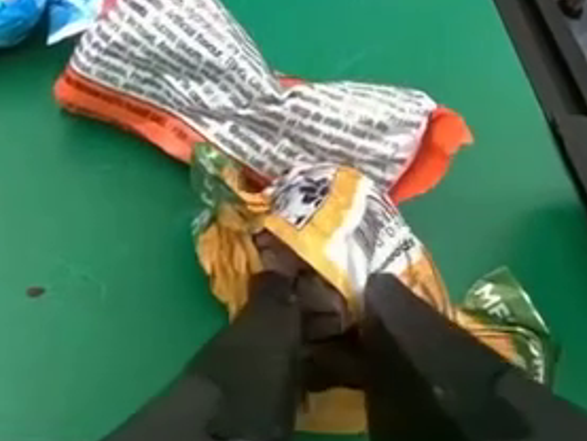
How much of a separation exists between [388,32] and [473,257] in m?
0.054

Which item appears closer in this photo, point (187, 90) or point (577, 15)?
point (187, 90)

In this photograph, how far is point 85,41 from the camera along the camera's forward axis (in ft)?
0.360

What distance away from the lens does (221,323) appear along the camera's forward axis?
11.0cm

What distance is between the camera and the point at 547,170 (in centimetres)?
14.2

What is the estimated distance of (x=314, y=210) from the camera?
0.100 meters

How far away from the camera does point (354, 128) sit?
111mm

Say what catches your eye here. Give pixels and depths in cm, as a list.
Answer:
- yellow-wrapped candy (346, 236): 9.8 cm

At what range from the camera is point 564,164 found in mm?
144

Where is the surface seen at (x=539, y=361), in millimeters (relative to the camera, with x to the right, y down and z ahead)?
(37, 21, 108)

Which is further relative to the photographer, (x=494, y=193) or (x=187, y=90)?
(x=494, y=193)

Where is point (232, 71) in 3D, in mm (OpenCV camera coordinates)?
(-10, -24, 109)

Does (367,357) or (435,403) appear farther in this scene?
(367,357)

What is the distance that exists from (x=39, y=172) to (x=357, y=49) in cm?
7.1

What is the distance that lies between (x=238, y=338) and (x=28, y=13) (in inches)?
2.97

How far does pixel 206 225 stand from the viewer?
0.109 meters

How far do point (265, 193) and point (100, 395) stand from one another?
0.039 metres

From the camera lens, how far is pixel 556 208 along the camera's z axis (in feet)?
0.452
